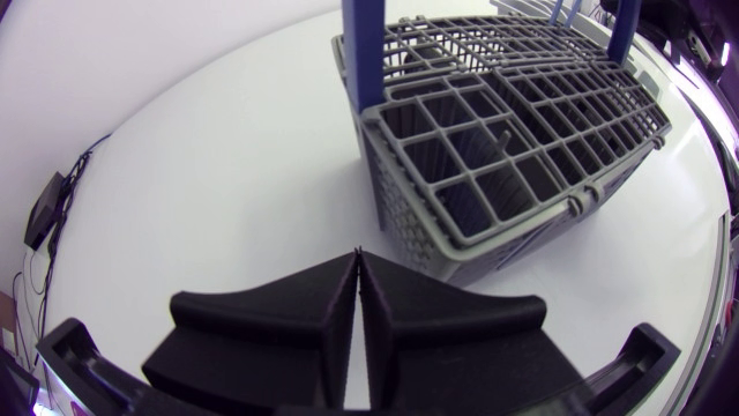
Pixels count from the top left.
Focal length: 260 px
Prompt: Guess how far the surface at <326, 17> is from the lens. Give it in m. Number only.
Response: 0.467

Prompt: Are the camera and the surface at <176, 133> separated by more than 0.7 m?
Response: nope

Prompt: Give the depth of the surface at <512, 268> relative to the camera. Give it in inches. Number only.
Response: 6.5

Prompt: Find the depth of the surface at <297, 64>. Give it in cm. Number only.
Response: 36.2

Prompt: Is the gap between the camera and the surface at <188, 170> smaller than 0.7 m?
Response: yep

